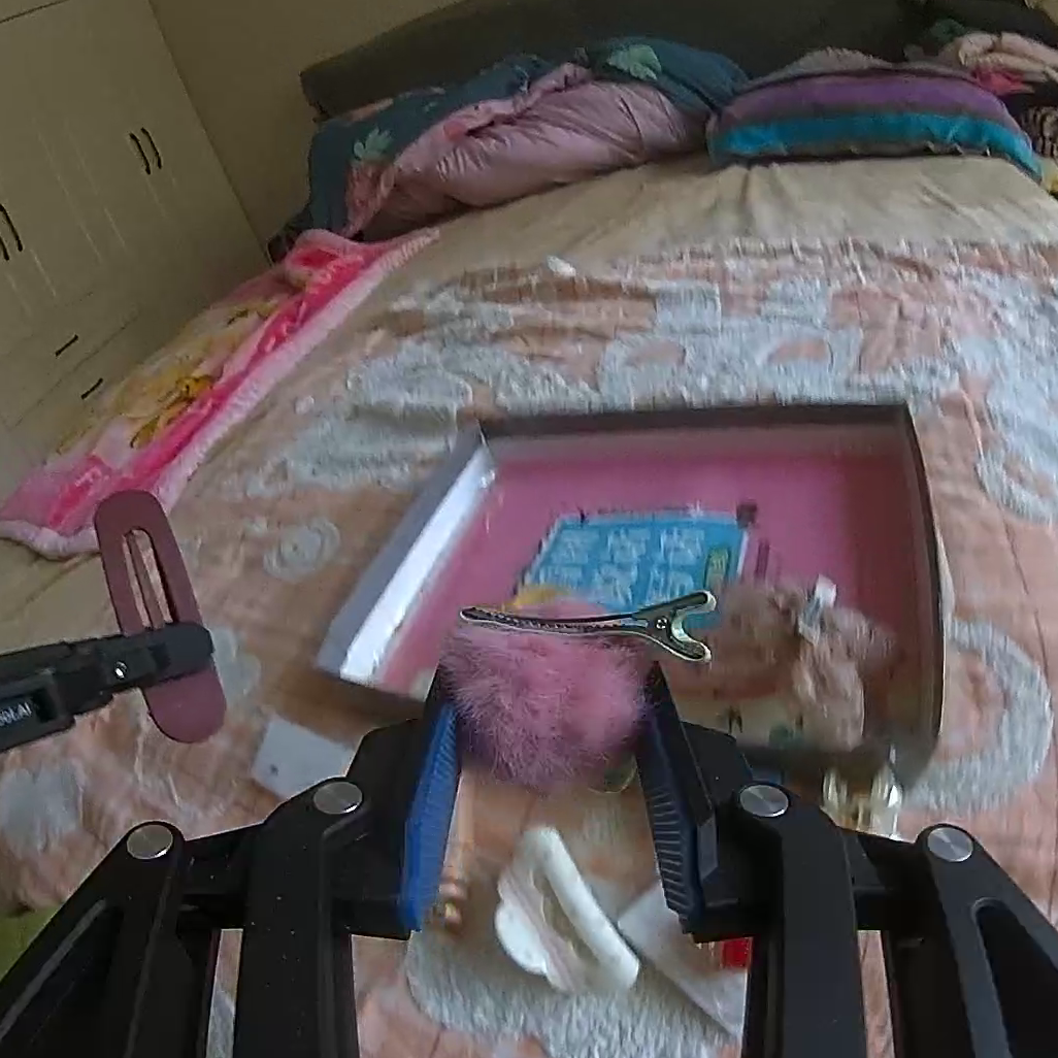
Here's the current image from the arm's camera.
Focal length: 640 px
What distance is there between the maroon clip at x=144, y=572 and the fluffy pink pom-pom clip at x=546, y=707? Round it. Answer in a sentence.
A straight line from the maroon clip at x=144, y=572 to the fluffy pink pom-pom clip at x=546, y=707 would be 18 centimeters long.
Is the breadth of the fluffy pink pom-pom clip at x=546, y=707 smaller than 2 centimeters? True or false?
false
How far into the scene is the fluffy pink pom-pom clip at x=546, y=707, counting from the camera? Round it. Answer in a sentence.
The range from the camera to the fluffy pink pom-pom clip at x=546, y=707 is 10 centimeters.
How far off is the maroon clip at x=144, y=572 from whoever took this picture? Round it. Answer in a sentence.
The estimated depth of the maroon clip at x=144, y=572 from the camera is 20 centimeters.
